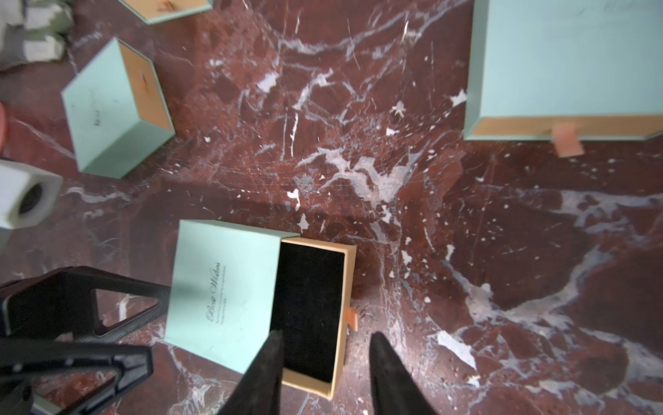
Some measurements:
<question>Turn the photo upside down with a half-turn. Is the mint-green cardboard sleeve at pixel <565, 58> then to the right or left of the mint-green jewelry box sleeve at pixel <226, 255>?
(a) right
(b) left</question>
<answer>(b)</answer>
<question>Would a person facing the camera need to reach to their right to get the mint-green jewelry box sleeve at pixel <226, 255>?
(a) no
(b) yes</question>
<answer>(b)</answer>
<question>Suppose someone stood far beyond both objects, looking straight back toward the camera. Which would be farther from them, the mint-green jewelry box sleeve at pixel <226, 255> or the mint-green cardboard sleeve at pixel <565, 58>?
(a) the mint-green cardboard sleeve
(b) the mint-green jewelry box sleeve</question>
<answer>(a)</answer>
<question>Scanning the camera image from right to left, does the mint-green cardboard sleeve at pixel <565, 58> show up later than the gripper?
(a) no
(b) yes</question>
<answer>(a)</answer>
